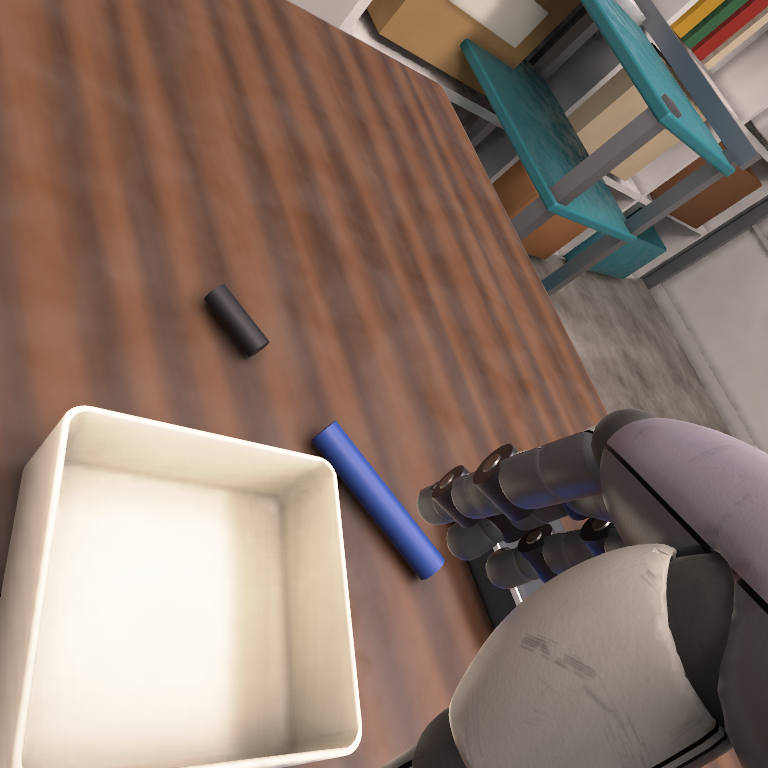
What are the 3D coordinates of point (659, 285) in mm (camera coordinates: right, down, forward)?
(1712, -612, 3931)

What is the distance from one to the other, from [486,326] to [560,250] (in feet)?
8.903

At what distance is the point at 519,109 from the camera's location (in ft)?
5.608

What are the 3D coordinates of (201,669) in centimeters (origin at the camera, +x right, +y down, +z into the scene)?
(-8.0, 12.6, 27.9)

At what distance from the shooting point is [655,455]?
0.313 feet

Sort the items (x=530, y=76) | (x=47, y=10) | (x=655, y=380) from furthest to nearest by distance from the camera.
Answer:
1. (x=655, y=380)
2. (x=530, y=76)
3. (x=47, y=10)

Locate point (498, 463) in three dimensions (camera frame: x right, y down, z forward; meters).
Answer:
(0.027, 0.019, 0.148)

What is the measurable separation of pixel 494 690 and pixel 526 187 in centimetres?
254.6

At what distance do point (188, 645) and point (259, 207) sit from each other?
12.31 inches

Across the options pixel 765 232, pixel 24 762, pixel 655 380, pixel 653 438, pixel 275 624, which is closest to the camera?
pixel 653 438

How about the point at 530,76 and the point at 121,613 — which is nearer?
the point at 121,613

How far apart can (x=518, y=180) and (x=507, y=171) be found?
6.8 centimetres

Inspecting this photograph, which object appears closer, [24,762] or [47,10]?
[24,762]

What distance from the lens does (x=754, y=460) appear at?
86 millimetres

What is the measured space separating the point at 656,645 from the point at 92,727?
0.245m

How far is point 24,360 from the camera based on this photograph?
29.7 cm

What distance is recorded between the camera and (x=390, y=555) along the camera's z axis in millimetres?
390

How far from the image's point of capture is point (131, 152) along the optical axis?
1.346ft

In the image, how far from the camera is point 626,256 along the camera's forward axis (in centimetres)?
333.0

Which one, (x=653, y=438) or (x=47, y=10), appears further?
(x=47, y=10)

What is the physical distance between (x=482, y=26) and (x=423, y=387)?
5.085 feet

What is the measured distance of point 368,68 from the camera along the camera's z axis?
73.0 centimetres

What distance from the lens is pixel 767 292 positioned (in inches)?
139.94
